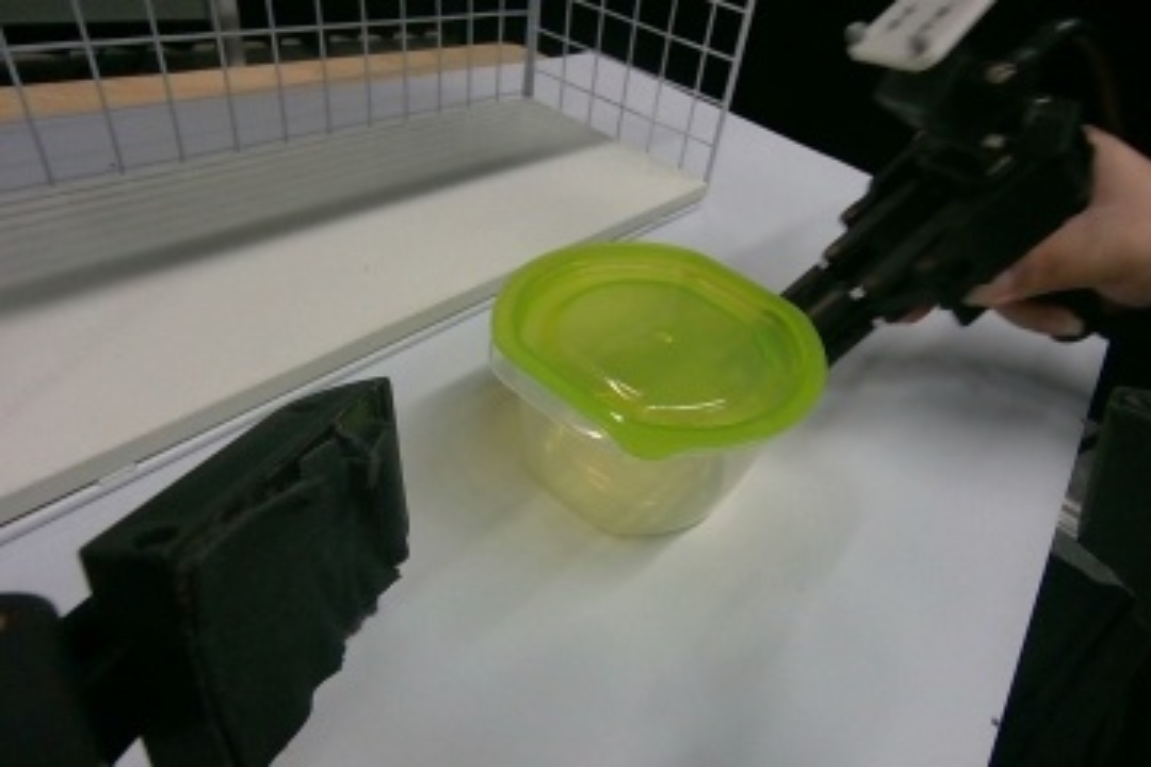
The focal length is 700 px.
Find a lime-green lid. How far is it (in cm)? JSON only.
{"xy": [657, 343], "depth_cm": 24.5}
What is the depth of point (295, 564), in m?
0.064
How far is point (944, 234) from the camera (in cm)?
24.4
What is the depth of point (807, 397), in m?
0.214
